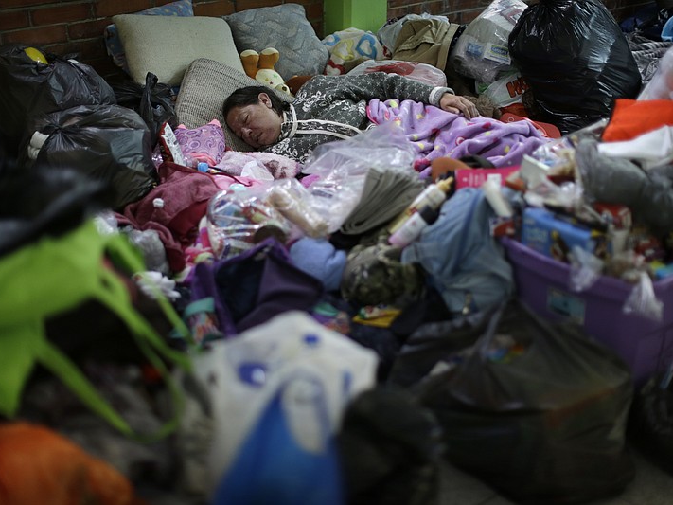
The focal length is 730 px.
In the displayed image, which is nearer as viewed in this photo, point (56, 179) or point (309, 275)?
point (56, 179)

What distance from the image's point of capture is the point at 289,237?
240 centimetres

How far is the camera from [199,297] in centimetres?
217

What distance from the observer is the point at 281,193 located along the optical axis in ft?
8.15

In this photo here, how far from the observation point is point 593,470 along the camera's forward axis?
1751 mm

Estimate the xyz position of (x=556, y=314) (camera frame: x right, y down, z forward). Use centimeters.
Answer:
(58, 16, 194)

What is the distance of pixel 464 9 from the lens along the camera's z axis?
495cm

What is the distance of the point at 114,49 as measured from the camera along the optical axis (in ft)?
11.7

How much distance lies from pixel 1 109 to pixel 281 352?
81.7 inches

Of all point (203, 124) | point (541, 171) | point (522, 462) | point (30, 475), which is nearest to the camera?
point (30, 475)

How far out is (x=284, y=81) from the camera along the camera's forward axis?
392cm

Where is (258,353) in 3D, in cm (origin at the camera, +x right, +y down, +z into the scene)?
(-15, 20, 142)

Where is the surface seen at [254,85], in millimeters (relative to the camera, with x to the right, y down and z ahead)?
(-391, -790, 3477)

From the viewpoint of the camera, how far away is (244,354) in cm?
141

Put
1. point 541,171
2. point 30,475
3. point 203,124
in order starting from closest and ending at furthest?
point 30,475 → point 541,171 → point 203,124

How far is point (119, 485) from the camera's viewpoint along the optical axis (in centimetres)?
133

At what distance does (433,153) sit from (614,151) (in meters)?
0.91

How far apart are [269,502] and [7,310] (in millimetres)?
570

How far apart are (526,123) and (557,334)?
1.40m

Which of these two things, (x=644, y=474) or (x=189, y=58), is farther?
(x=189, y=58)

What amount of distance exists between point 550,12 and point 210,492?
2799 millimetres

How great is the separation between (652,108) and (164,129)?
1.84 metres

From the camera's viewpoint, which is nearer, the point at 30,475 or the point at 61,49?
the point at 30,475
